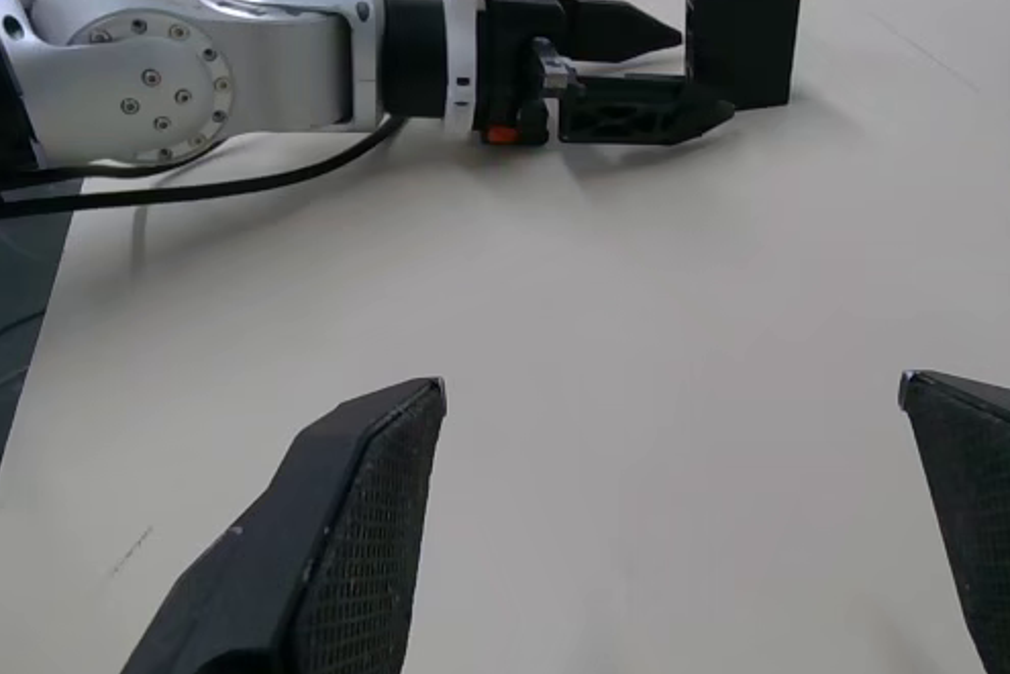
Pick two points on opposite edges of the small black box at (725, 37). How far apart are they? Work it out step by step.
Physical span ≈ 4.7 cm
Endpoints: (686, 37), (794, 37)
Span in the image = 794 − 686 = 108 px
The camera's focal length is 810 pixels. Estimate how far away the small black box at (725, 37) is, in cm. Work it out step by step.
Depth = focal length × physical span / span in the image = 810 × 4.7 / 108 = 35.2 cm
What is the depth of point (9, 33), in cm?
26.0
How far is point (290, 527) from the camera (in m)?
0.066
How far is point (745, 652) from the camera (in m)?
0.185
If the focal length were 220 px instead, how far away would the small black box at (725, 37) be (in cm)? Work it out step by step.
Depth = focal length × physical span / span in the image = 220 × 4.7 / 108 = 9.6 cm
